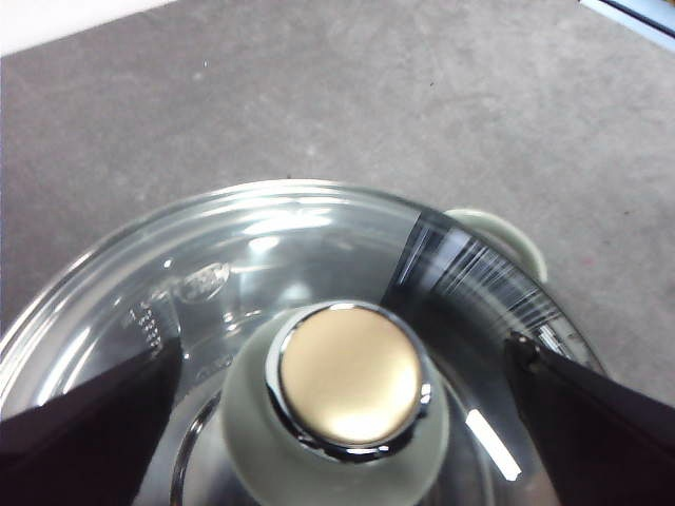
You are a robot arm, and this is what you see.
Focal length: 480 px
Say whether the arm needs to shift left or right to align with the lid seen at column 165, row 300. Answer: left
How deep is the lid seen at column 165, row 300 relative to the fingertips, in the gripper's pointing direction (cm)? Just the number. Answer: 7.8
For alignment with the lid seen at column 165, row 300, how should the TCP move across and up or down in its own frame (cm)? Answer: left 8.0 / down 2.3
